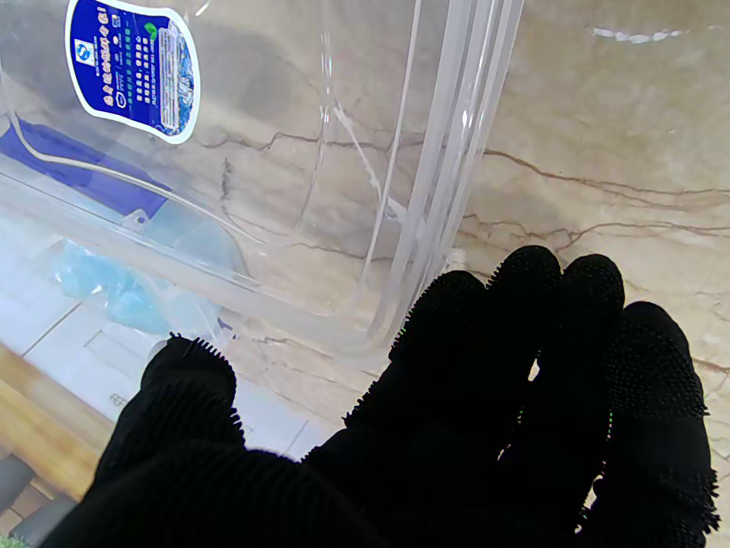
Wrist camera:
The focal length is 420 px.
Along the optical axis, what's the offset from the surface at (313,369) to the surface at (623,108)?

-269 mm.

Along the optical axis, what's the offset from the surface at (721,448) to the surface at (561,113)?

-48 mm.

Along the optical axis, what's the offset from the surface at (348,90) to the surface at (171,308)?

110 mm.

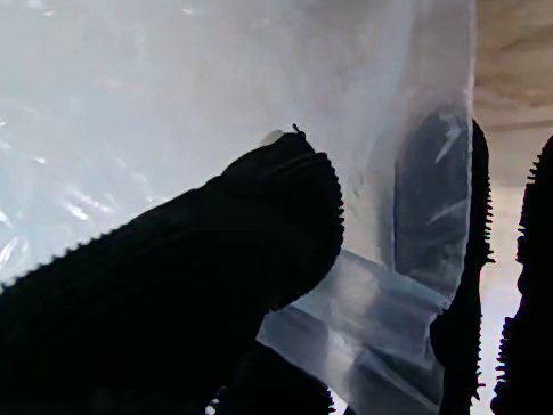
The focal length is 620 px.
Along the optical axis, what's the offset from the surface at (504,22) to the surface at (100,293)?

-31 mm.

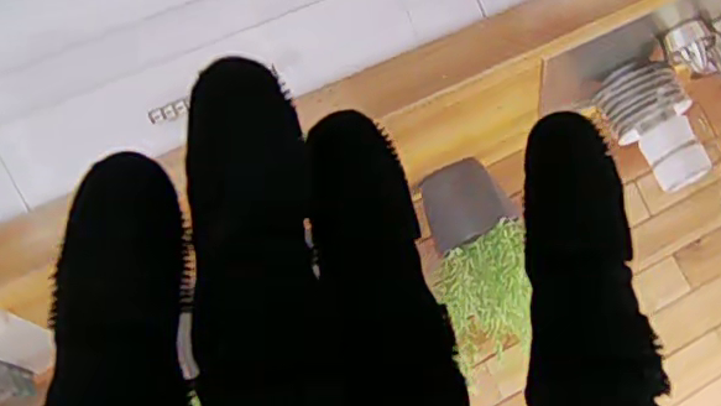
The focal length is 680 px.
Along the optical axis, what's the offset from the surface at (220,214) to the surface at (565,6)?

354 mm.

